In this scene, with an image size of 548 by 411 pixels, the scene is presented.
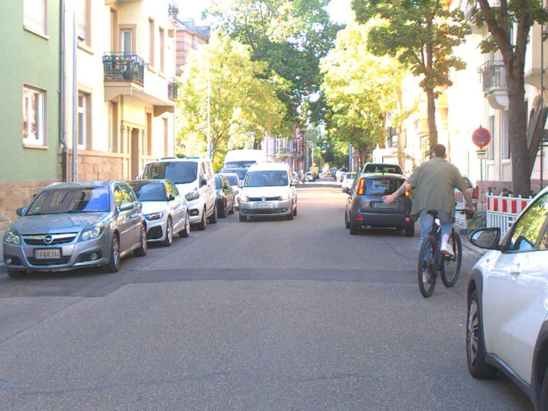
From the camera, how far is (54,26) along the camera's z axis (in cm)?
2455

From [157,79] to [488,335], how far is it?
2957cm

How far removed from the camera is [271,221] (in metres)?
26.5

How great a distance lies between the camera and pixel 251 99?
65462mm

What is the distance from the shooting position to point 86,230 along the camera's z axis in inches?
510

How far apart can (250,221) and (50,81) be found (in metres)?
7.34

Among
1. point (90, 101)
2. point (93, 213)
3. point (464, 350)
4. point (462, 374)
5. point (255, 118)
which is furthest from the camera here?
point (255, 118)

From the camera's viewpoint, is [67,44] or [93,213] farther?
[67,44]

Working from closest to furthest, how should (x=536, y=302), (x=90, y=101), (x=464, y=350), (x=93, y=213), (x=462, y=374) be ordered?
(x=536, y=302), (x=462, y=374), (x=464, y=350), (x=93, y=213), (x=90, y=101)

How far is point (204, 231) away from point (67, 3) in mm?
8453

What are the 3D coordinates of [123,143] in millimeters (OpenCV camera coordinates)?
(-5851, -2295, 32812)

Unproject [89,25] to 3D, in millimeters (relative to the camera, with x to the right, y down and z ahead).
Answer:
(-6250, -5800, 28481)

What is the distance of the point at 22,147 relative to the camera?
22039 millimetres

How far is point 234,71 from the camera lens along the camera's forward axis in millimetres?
61217

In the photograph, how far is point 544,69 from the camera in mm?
25694

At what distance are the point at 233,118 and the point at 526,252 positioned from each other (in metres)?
53.6

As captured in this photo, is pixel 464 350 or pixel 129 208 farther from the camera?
pixel 129 208

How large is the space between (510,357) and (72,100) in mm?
22348

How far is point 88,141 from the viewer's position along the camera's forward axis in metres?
28.6

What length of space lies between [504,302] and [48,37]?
20587mm

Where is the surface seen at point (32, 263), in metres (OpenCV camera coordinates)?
(-3.66, 0.85, 12.82)

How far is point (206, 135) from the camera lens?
207 feet

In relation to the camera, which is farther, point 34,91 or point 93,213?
point 34,91
